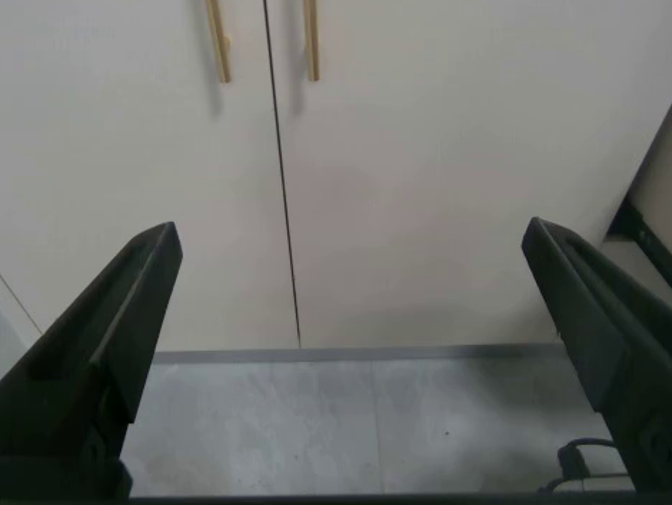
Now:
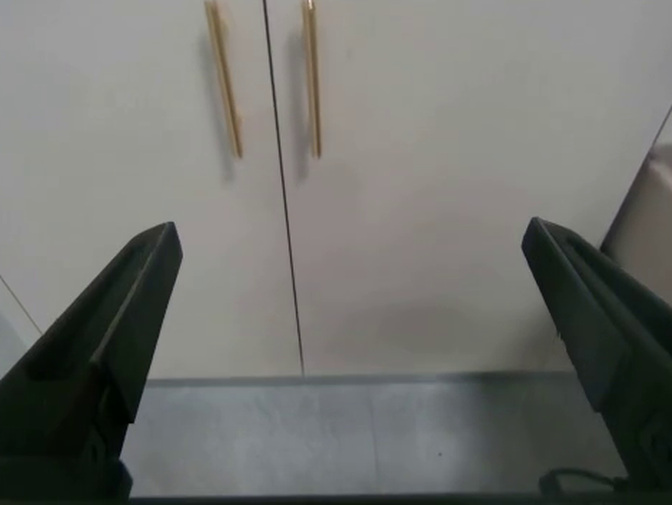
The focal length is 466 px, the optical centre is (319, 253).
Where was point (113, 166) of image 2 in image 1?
[87, 101]
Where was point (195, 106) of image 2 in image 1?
[176, 26]
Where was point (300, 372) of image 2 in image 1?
[298, 346]
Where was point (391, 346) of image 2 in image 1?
[394, 315]
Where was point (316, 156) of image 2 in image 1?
[312, 87]
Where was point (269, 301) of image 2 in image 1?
[262, 262]
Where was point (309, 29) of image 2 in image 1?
out of view
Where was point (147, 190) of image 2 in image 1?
[126, 130]
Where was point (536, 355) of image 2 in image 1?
[549, 325]
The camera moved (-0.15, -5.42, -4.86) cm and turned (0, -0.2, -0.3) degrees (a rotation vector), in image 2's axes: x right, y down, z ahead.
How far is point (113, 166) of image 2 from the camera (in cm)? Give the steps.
In image 1: (87, 101)
Lens distortion: small
Without the rotation = (87, 101) rotated by (0, 0.2, 0.3) degrees = (90, 100)
Disparity in y = 100 - 166 = -66 px
Pixels from centre = 100 - 253 = -153 px
Depth = (focal length · move down - pixels from centre · move ahead) / disparity = (466 · (-5.42) - (-153) · (-4.86)) / (-66) = (-2525.72 - 743.58) / (-66) = -3269.3 / (-66) = 49.5 cm
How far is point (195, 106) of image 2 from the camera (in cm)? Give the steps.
In image 1: (176, 26)
Lens distortion: small
Without the rotation = (176, 26) rotated by (0, 0.2, 0.3) degrees = (179, 25)
Disparity in y = 25 - 106 = -81 px
Pixels from centre = 25 - 253 = -228 px
Depth = (focal length · move down - pixels from centre · move ahead) / disparity = (466 · (-5.42) - (-228) · (-4.86)) / (-81) = (-2525.72 - 1108.08) / (-81) = -3633.8 / (-81) = 44.9 cm
